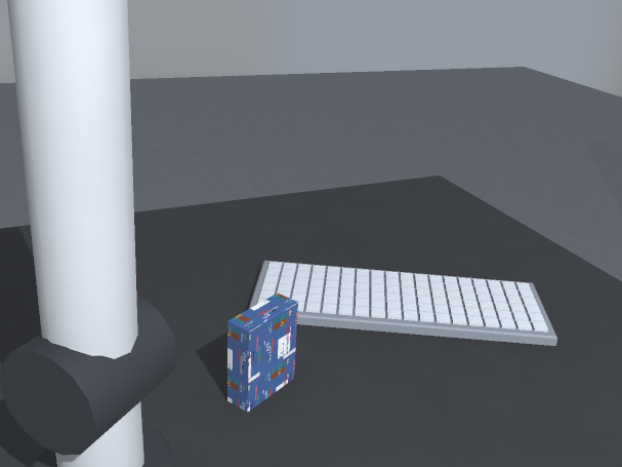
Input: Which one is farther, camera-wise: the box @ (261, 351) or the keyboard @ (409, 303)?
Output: The keyboard.
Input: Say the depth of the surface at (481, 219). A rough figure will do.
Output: 110 cm.
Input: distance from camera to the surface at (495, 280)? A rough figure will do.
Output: 87 cm.
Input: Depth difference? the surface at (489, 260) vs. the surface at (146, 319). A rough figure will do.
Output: 47 cm.
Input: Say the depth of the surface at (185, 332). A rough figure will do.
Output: 76 cm.
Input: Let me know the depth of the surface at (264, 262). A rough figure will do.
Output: 89 cm.
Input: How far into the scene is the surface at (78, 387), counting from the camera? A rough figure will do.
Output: 44 cm.
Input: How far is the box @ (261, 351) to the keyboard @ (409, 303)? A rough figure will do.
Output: 24 cm.
